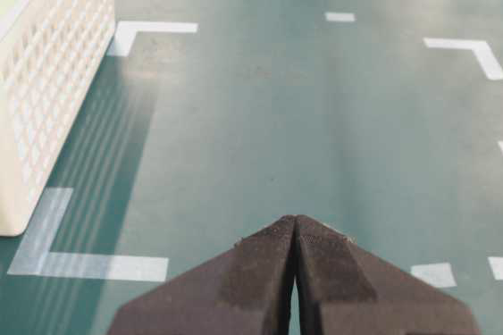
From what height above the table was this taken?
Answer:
The camera is at 258 mm.
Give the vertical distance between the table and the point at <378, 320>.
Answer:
Its height is 204 mm.
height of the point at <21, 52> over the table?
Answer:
Its height is 95 mm.
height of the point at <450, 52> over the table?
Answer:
It's 0 mm up.
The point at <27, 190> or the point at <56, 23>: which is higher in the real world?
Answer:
It's the point at <56, 23>.
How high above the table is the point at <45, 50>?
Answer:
It's 78 mm up.
